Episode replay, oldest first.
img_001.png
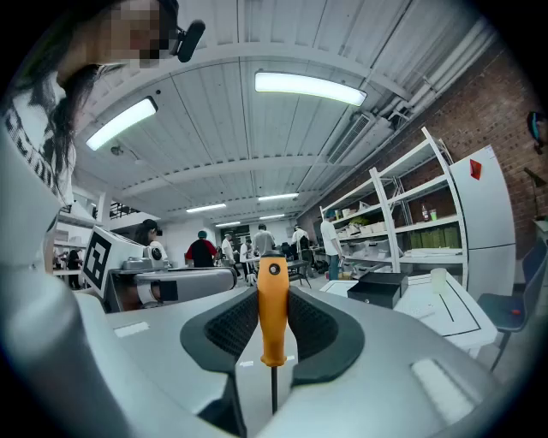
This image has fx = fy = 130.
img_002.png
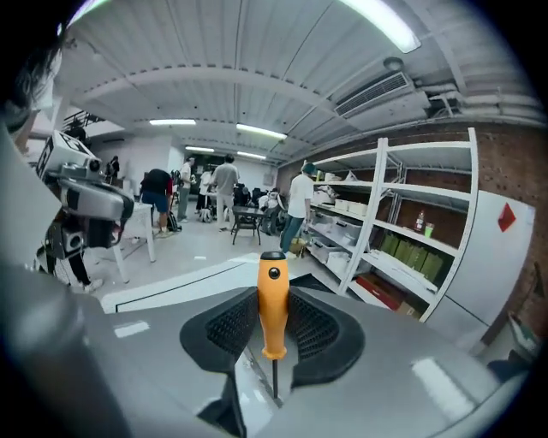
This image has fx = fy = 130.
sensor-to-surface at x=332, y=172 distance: 2.84 meters
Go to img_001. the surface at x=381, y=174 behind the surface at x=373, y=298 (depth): 1.07 meters
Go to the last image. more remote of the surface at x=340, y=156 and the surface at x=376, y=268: the surface at x=340, y=156
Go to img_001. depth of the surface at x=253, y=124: 1.65 meters
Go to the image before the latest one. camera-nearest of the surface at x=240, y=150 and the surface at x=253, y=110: the surface at x=253, y=110
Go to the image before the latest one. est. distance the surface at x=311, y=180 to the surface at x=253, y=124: 2.59 meters
